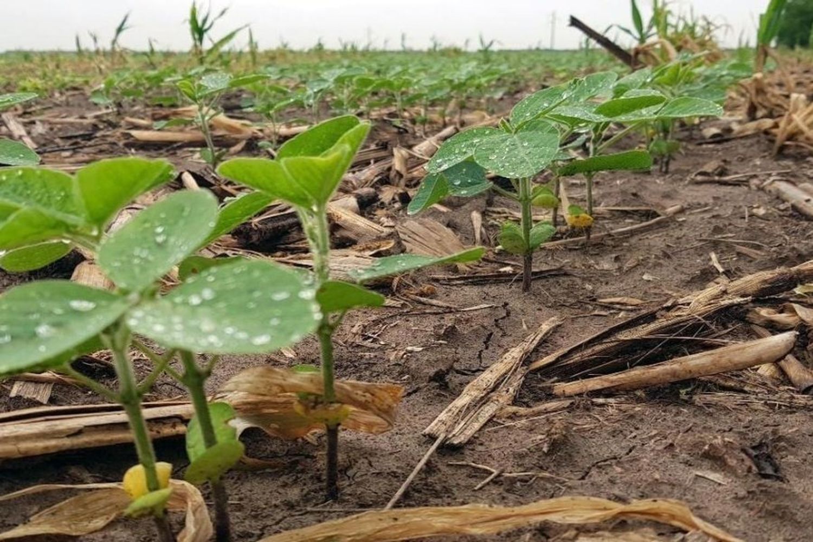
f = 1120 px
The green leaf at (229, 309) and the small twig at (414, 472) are 0.181 metres apart.
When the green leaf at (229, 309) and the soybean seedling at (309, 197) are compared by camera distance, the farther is the soybean seedling.
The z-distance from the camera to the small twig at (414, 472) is 0.501 metres.
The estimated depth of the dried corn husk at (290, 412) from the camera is 0.491 metres.
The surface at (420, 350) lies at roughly 0.639 metres from the camera.
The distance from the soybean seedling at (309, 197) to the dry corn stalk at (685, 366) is 0.252 metres.
